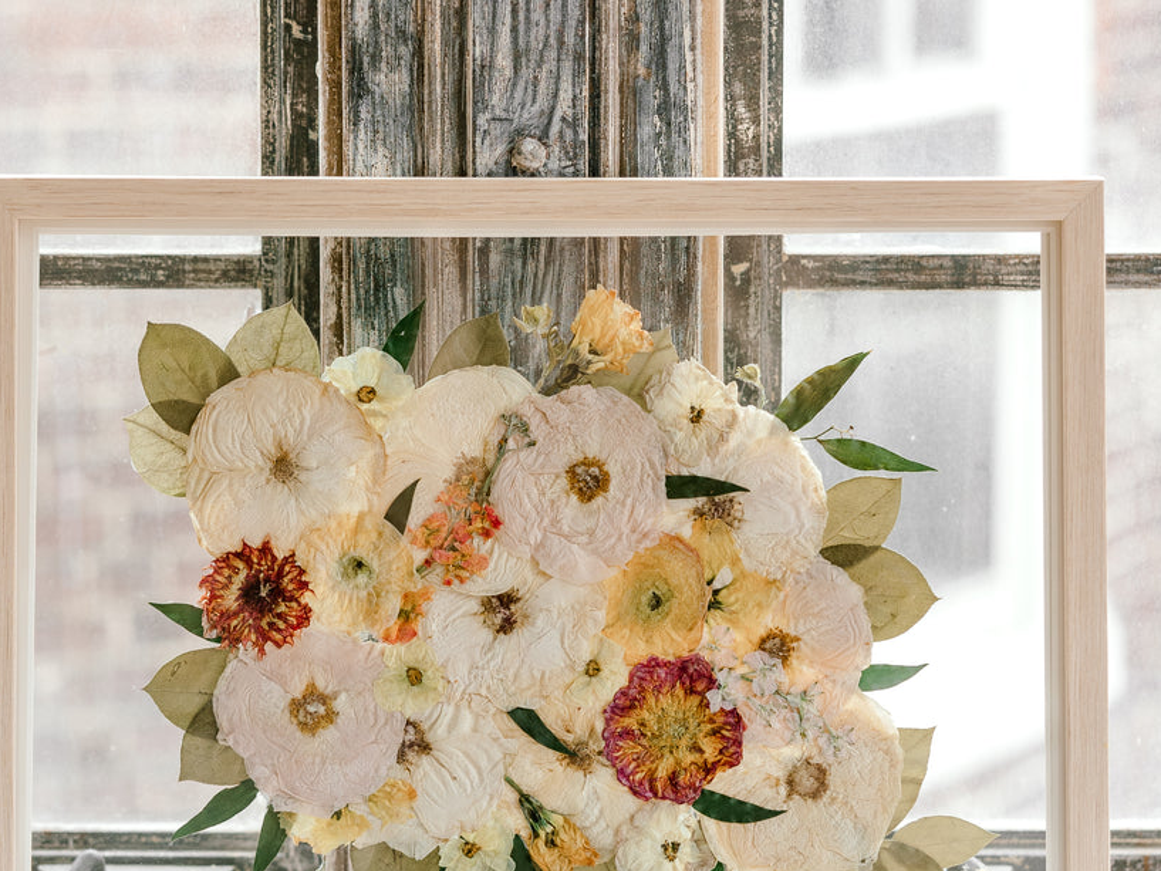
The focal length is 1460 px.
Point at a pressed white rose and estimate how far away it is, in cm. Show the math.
Pixel: (581, 483)
Edges: (560, 577), (604, 390)
Apparent size = √((604 - 560)² + (577 - 390)²) = 192 px
Actual size ≈ 7.5 cm
Depth = focal length · actual size / apparent size = 1460 · 7.5 / 192 = 57.0 cm
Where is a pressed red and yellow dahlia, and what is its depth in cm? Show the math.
Pixel: (671, 731)
Edges: (665, 797), (675, 659)
Apparent size = √((675 - 665)² + (797 - 659)²) = 138 px
Actual size ≈ 5.4 cm
Depth = focal length · actual size / apparent size = 1460 · 5.4 / 138 = 57.1 cm
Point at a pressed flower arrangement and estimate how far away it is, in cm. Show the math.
Pixel: (543, 633)
Edges: (137, 463), (979, 831)
Apparent size = √((979 - 137)² + (831 - 463)²) = 919 px
Actual size ≈ 36.1 cm
Depth = focal length · actual size / apparent size = 1460 · 36.1 / 919 = 57.4 cm
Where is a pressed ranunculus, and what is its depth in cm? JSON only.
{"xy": [814, 802], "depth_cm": 57.3}
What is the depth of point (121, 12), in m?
0.661
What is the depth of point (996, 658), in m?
0.591
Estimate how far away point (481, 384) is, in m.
0.575
